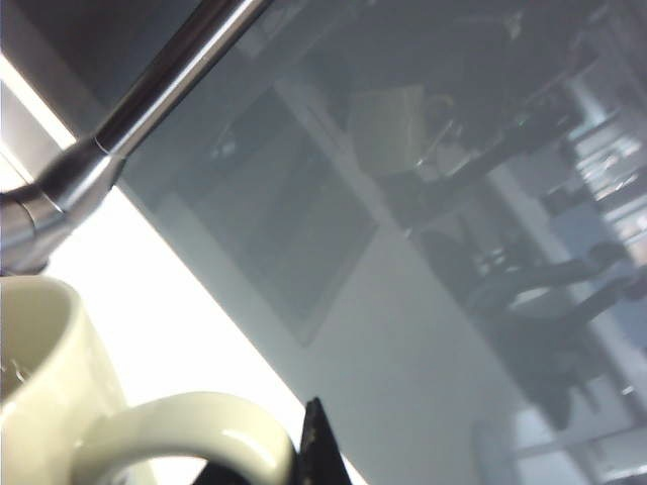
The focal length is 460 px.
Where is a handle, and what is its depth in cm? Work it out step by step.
Pixel: (183, 435)
Edge pixels: (82, 438), (289, 438)
Span in pixels = 289 - 82 = 207 px
Actual span ≈ 3.7 cm
Depth = focal length · actual span / span in pixels = 460 · 3.7 / 207 = 8.2 cm
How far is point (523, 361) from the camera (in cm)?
35.3
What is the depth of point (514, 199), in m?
0.31
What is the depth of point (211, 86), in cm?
33.1
